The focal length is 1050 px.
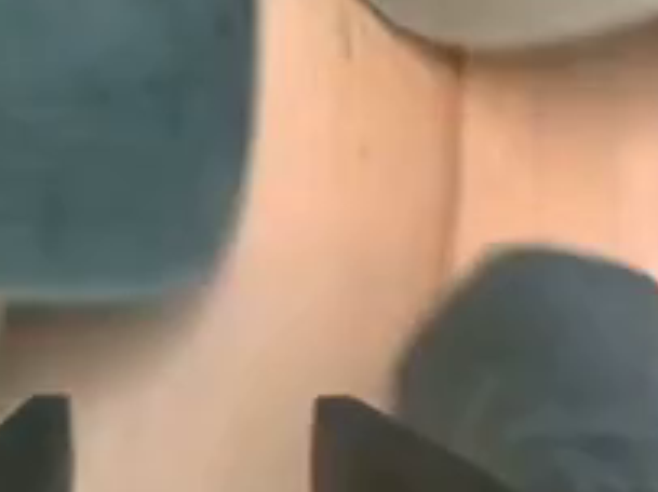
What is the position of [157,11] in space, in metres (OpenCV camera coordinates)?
(-0.038, -0.052, 0.229)

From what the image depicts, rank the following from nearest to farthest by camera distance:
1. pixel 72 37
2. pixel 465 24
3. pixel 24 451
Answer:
1. pixel 24 451
2. pixel 72 37
3. pixel 465 24

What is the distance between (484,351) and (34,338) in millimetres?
93

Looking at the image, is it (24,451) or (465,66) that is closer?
(24,451)

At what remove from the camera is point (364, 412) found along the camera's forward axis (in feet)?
0.341

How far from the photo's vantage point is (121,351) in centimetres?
22.5

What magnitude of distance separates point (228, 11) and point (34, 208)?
72 mm

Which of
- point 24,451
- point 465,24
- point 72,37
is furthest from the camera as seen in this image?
point 465,24

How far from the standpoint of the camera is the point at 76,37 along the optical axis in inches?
8.52

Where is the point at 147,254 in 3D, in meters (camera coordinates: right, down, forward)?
(-0.038, 0.002, 0.214)

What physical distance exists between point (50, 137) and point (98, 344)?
1.86 inches

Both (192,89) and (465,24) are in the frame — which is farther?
(465,24)

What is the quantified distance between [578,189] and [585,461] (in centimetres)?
9.6

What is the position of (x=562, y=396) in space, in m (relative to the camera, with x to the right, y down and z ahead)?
(0.041, 0.027, 0.202)

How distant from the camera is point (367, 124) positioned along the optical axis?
26.9 cm

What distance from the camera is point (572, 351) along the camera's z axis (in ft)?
0.682

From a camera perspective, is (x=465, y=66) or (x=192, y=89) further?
(x=465, y=66)

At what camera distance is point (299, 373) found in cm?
23.3

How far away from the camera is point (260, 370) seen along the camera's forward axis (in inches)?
9.08

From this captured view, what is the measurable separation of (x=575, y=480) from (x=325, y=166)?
101mm

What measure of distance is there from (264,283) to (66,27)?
72 millimetres

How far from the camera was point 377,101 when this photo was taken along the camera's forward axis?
27.3 centimetres

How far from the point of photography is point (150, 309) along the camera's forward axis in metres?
0.231
